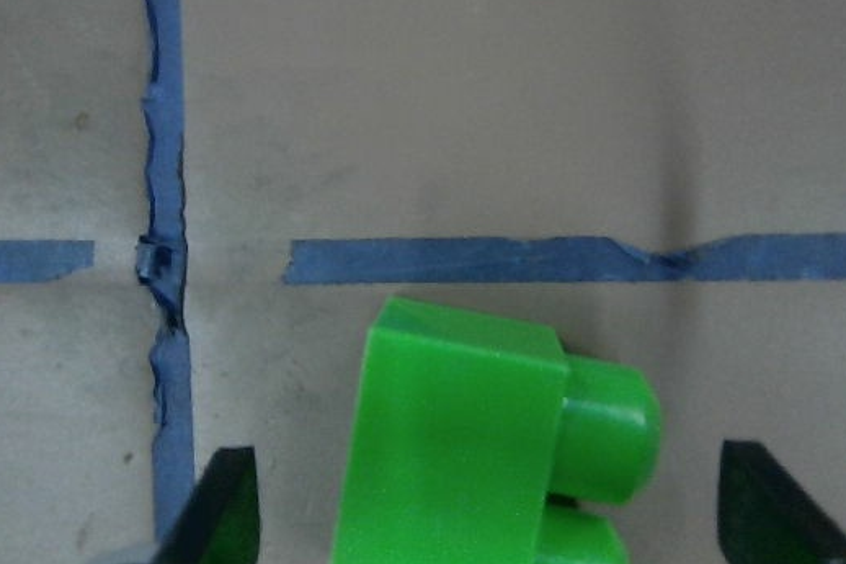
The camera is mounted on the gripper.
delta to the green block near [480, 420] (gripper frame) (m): 0.002 to the left, 0.018 up, 0.020 back
